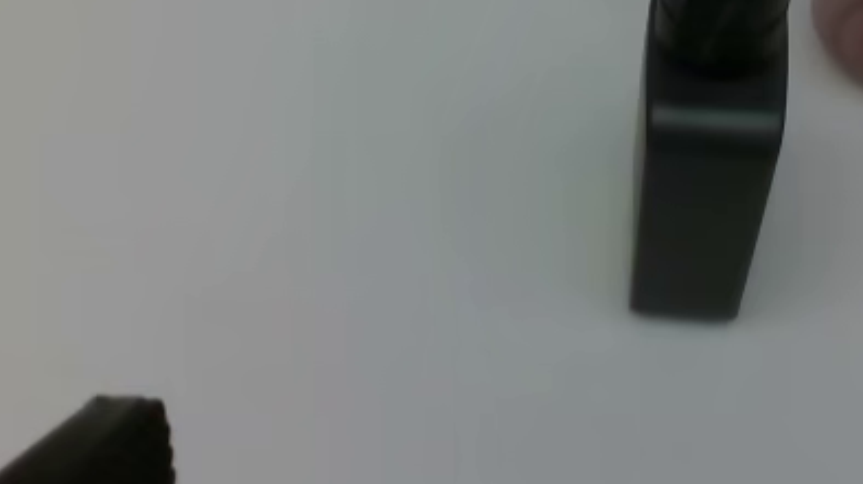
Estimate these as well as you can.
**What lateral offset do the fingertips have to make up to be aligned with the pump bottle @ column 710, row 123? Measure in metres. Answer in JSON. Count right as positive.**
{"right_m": 0.033}

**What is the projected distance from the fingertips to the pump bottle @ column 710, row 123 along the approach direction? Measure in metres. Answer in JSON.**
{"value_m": 0.184}

